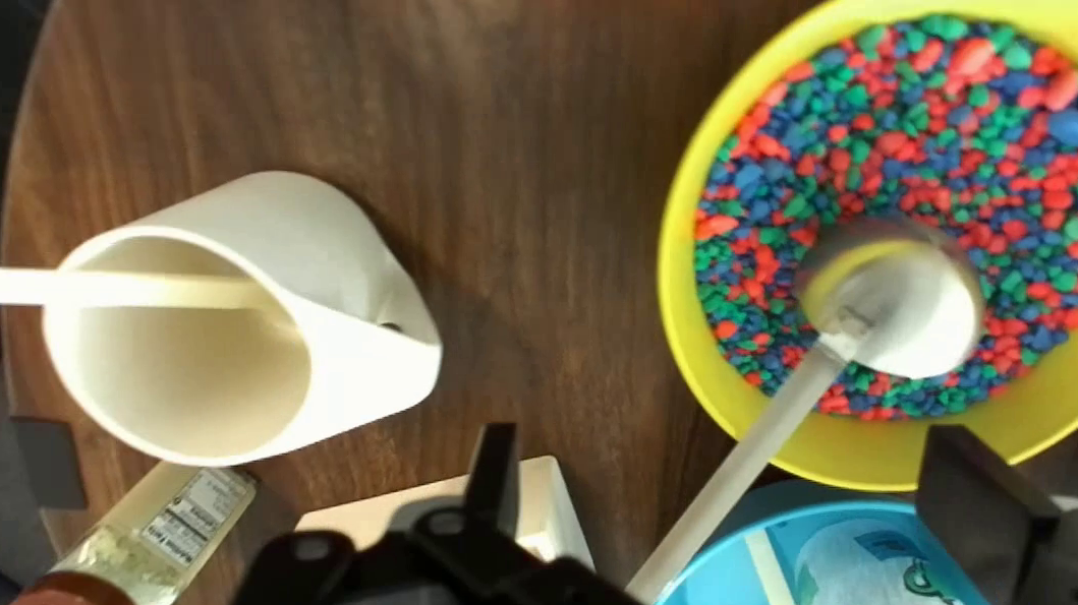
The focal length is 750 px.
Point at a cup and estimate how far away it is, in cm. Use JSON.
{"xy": [221, 387], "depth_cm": 26.7}
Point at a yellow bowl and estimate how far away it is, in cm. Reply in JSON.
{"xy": [854, 454], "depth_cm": 29.0}
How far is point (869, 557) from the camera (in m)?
0.328
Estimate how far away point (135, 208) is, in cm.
31.2
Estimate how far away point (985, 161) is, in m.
0.260
